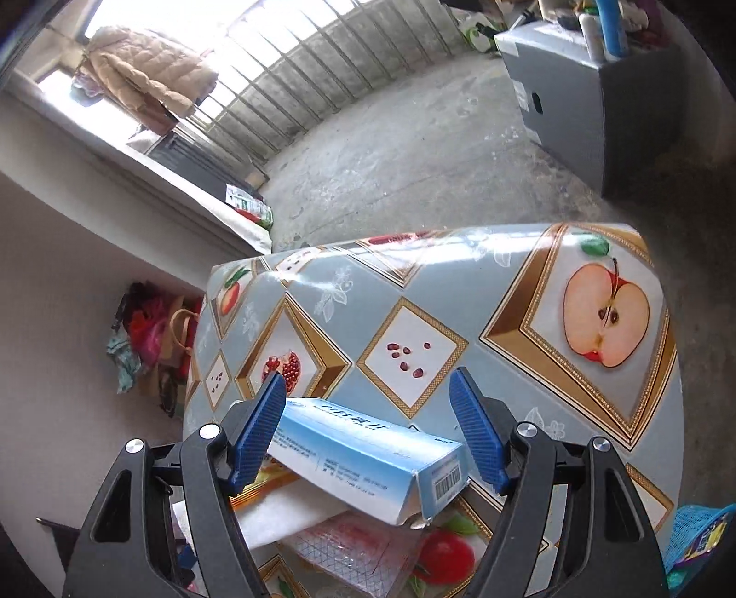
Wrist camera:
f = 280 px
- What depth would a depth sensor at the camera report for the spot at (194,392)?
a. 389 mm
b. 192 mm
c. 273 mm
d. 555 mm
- a. 389 mm
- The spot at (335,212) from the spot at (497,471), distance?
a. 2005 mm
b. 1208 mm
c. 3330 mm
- b. 1208 mm
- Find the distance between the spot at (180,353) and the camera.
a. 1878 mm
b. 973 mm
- b. 973 mm
